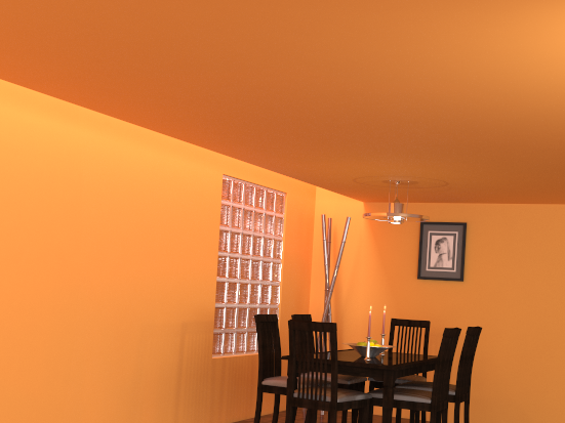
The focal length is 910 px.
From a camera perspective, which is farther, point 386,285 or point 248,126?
point 386,285

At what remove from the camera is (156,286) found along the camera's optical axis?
539cm

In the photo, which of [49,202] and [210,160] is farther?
[210,160]

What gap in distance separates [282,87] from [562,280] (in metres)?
4.06

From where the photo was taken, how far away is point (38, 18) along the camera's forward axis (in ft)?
8.85

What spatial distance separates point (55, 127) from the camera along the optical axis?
451 cm

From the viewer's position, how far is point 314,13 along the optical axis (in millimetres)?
2532

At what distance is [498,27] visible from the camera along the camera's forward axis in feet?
8.45

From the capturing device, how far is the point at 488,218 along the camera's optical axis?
707 cm

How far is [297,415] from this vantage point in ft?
22.7

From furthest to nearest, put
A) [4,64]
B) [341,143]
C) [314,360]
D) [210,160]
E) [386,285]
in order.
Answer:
[386,285], [210,160], [314,360], [341,143], [4,64]

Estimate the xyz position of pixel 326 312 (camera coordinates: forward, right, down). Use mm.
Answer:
(7185, 348, 805)

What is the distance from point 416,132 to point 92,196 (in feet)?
5.69

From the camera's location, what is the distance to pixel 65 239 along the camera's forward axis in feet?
15.0

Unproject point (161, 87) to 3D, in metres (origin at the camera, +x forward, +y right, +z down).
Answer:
(3.55, -0.47, -0.48)

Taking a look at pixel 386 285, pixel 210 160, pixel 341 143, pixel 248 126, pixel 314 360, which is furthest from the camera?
pixel 386 285

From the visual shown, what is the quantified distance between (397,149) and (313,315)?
309cm

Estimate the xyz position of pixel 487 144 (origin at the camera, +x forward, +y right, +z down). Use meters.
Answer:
(4.47, 0.98, -0.32)

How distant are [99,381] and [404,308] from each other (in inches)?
122

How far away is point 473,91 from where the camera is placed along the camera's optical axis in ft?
11.0

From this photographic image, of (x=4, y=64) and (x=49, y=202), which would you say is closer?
(x=4, y=64)

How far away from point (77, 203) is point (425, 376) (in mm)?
2963

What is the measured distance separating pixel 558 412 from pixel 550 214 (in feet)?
4.80
